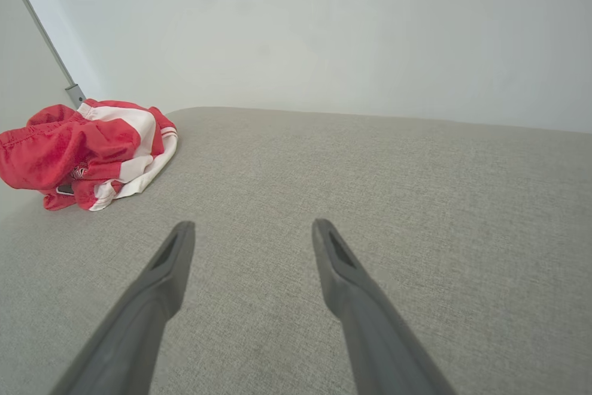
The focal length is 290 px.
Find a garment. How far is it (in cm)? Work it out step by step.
Pixel: (84, 147)
Edges: (10, 186), (167, 118)
Span in pixels = √((167 - 10)² + (186 - 118)²) = 171 px
Actual span ≈ 21.3 cm
Distance from the camera = focal length × actual span / span in pixels = 290 × 21.3 / 171 = 36.1 cm
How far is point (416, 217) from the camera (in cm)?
22.7
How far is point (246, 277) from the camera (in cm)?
22.6
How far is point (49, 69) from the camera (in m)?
0.897
